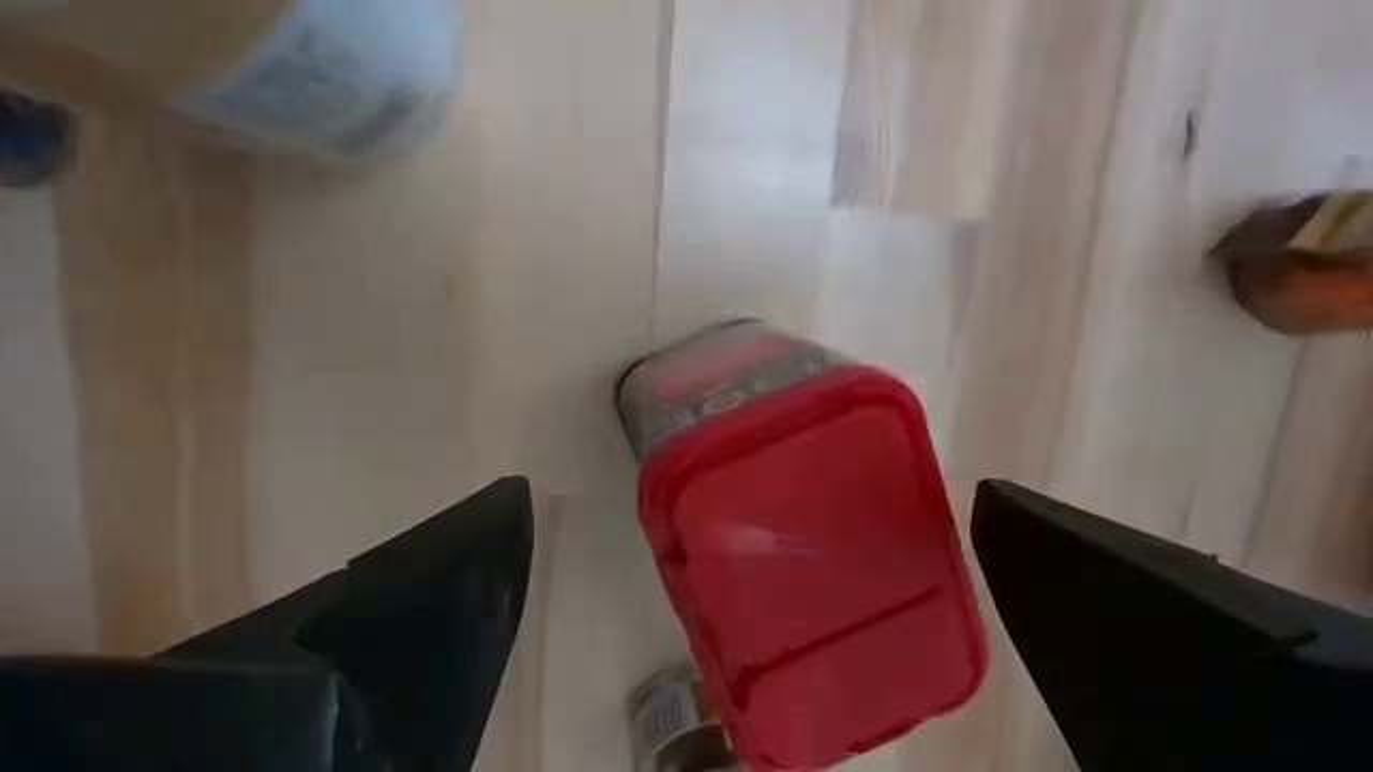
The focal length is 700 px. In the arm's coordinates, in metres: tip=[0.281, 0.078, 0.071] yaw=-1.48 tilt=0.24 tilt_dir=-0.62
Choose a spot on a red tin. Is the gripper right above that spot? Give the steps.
Red tin: pixel (805, 558)
Where the gripper would land: (764, 507)
Gap right in the picture ≈ 0.007 m
Gap up in the picture ≈ -0.009 m
Picture right, in the arm's axes = (cos(yaw), sin(yaw)) = (cos(-1.48), sin(-1.48)) = (0.091, -0.996)
Picture up, in the arm's axes = (-sin(yaw), cos(yaw)) = (0.996, 0.091)
Move = gap right × picture right + gap up × picture up = 0.007 × (0.091, -0.996) + (-0.009) × (0.996, 0.091) = (-0.008, -0.008) m
Goal = tip + move = (0.281, 0.078) + (-0.008, -0.008) = (0.273, 0.070) m
Length of the move = √((-0.008)² + (-0.008)²) = 0.011 m
Lined up (within 0.02 m)? 0.011 < 0.02, so yes
